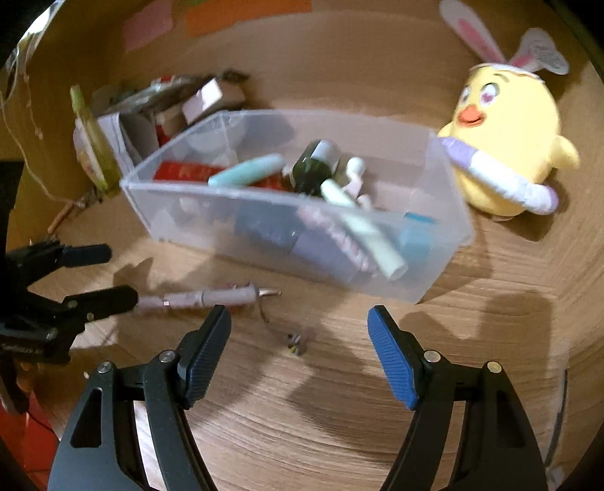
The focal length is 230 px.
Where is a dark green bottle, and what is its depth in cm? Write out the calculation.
Location: (317, 164)
Edge pixels: (299, 157), (330, 178)
Apparent size = √((330 − 299)² + (178 − 157)²) = 37 px
True size ≈ 3.5 cm
Depth = focal length × true size / apparent size = 230 × 3.5 / 37 = 21.8 cm
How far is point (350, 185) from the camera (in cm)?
21.5
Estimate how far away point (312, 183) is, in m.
0.20
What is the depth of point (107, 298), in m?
0.11
